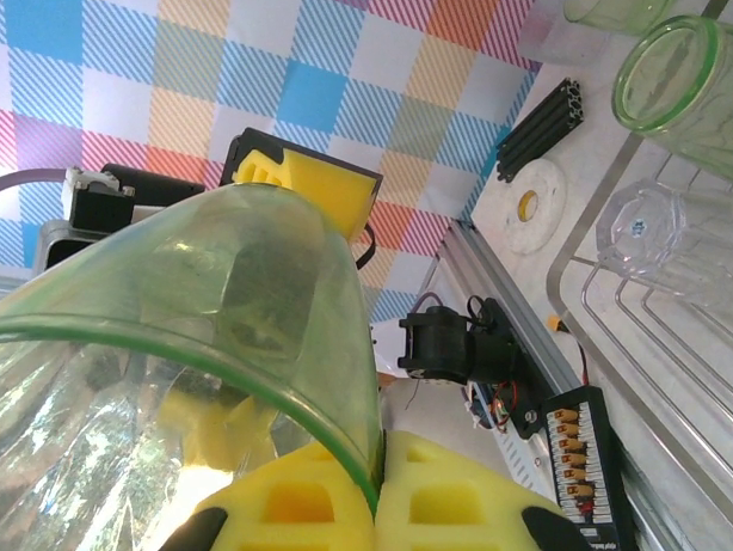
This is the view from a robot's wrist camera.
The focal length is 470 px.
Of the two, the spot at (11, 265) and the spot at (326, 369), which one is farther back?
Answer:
the spot at (11, 265)
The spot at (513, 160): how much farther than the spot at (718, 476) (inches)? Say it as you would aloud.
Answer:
twelve inches
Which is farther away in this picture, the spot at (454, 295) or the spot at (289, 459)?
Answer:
the spot at (454, 295)
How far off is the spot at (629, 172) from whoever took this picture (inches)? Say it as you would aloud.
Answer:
eighteen inches
